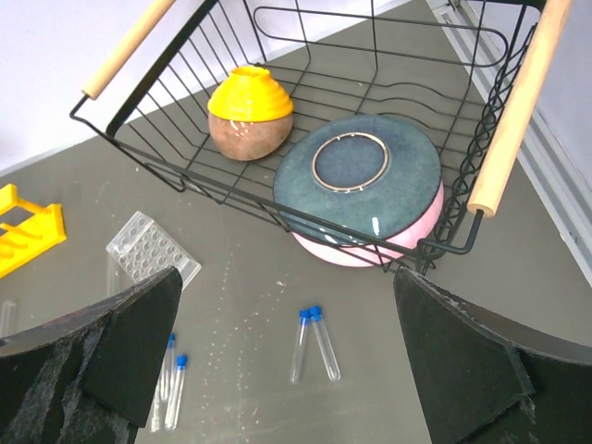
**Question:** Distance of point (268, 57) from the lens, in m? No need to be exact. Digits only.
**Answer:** 0.63

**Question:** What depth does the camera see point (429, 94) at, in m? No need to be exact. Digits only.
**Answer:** 0.50

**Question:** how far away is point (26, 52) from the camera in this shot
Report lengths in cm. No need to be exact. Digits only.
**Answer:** 57

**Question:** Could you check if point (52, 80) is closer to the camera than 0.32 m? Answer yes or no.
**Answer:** no

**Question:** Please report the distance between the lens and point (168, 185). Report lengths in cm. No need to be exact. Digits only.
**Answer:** 56

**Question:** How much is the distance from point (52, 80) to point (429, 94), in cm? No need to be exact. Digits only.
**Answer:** 62

